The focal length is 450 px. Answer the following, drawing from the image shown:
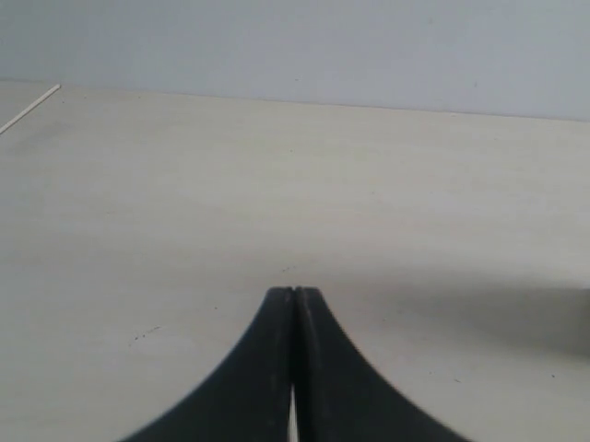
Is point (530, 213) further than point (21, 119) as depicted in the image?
No

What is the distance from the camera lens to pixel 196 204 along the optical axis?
0.444 m

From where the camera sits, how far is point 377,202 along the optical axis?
465 mm

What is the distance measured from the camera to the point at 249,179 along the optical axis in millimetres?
488

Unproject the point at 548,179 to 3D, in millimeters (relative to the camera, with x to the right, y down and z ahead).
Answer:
(291, -24, 522)

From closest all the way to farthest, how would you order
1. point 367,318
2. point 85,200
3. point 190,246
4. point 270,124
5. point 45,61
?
point 367,318 → point 190,246 → point 85,200 → point 270,124 → point 45,61

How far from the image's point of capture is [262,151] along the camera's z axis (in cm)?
53.8

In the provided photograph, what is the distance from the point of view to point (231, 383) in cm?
7.3

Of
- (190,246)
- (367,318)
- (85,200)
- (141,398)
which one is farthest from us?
(85,200)

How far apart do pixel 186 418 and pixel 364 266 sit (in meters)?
0.333

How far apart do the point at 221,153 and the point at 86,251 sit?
0.649ft

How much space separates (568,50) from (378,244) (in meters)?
0.415

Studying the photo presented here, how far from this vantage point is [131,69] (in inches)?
25.39

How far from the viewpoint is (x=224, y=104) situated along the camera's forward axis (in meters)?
0.642

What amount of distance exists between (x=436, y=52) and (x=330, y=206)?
0.300 m

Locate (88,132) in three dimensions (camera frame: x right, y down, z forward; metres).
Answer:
(-0.248, -0.083, 0.554)

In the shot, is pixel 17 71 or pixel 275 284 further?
pixel 17 71

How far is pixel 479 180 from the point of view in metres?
0.512

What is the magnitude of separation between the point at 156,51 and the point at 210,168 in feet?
0.765

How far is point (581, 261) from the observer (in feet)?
1.335

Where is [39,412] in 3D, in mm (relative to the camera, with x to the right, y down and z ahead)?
(-150, 125, 270)

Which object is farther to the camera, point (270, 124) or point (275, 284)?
point (270, 124)

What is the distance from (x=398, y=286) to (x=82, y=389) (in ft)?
0.776
